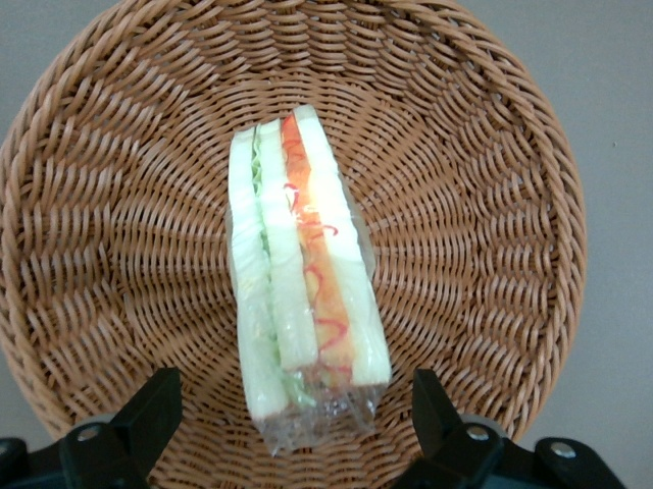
1. Please report the left/right offset of the basket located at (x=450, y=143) from the gripper.
Should be 3.3 inches right.
2. Where does the basket lie vertically with respect to the gripper's line of approach, according to the wrist camera?
It's 4.0 inches up.
3. What forward advance puts the fingertips level with the basket?
Close to 3.5 inches.
